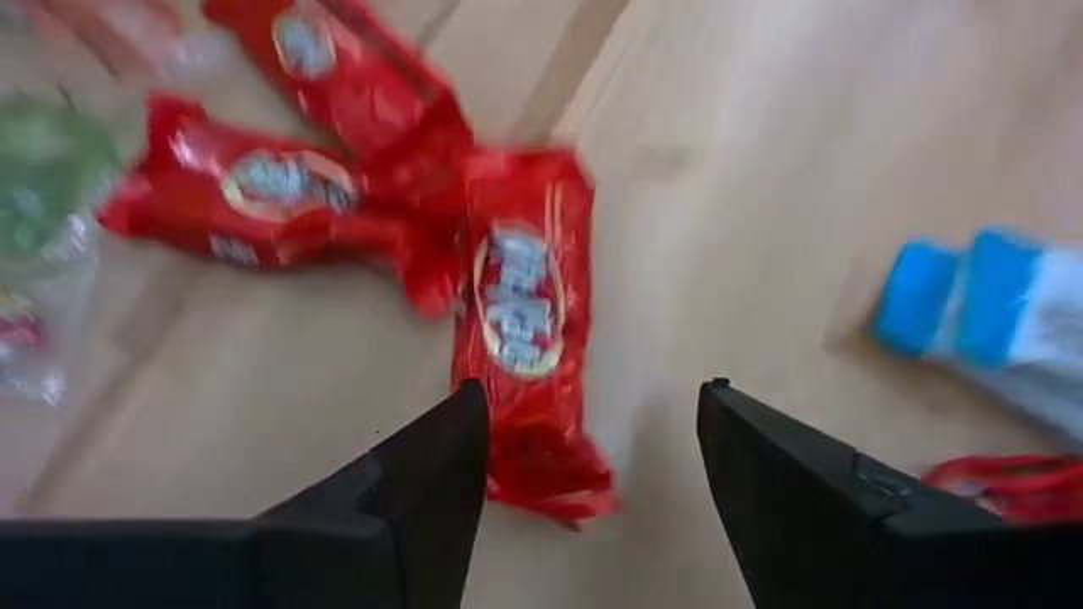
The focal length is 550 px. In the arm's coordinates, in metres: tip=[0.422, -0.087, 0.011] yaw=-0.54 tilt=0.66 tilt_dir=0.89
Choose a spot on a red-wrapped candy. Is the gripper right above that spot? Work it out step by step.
Red-wrapped candy: pixel (356, 76)
Spot straight below the gripper: (590, 410)
Error right in the picture ≈ -0.055 m
Error up in the picture ≈ 0.076 m
Picture right, in the arm's axes = (cos(yaw), sin(yaw)) = (cos(-0.54), sin(-0.54)) = (0.858, -0.514)
Picture up, in the arm's axes = (-sin(yaw), cos(yaw)) = (0.514, 0.858)
Move = error right × picture right + error up × picture up = -0.055 × (0.858, -0.514) + 0.076 × (0.514, 0.858) = (-0.008, 0.093) m
Target = tip + move = (0.422, -0.087) + (-0.008, 0.093) = (0.414, 0.006) m
Distance to move = √((-0.008)² + 0.093²) = 0.093 m
Lined up (within 0.02 m)? 0.093 ≥ 0.02, so no
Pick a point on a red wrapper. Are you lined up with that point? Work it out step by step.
Red wrapper: pixel (525, 320)
Spot straight below the gripper: (590, 410)
Error right in the picture ≈ -0.014 m
Error up in the picture ≈ 0.020 m
Picture right, in the arm's axes = (cos(yaw), sin(yaw)) = (cos(-0.54), sin(-0.54)) = (0.858, -0.514)
Picture up, in the arm's axes = (-sin(yaw), cos(yaw)) = (0.514, 0.858)
Move = error right × picture right + error up × picture up = -0.014 × (0.858, -0.514) + 0.020 × (0.514, 0.858) = (-0.002, 0.024) m
Target = tip + move = (0.422, -0.087) + (-0.002, 0.024) = (0.420, -0.063) m
Distance to move = √((-0.002)² + 0.024²) = 0.024 m
Lined up (within 0.02 m)? 0.024 ≥ 0.02, so no
